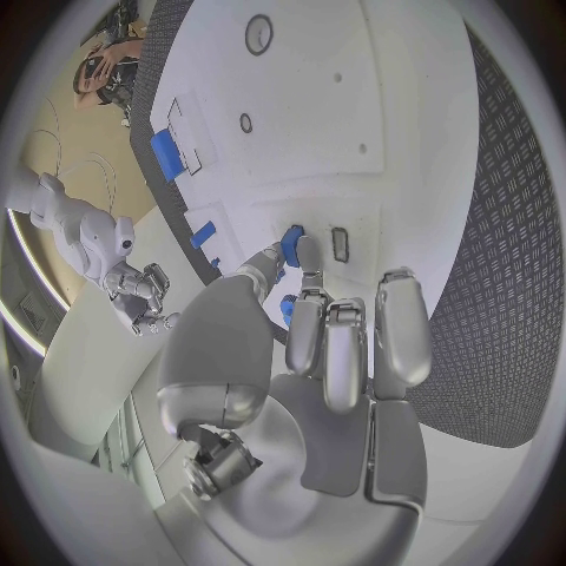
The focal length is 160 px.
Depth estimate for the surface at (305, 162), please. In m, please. 0.09 m
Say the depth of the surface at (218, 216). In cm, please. 19 cm
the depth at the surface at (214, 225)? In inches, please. 8 in
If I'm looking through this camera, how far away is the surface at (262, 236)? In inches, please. 7 in
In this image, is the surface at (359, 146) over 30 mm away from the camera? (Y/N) Y
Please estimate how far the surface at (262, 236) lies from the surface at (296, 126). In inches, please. 4 in
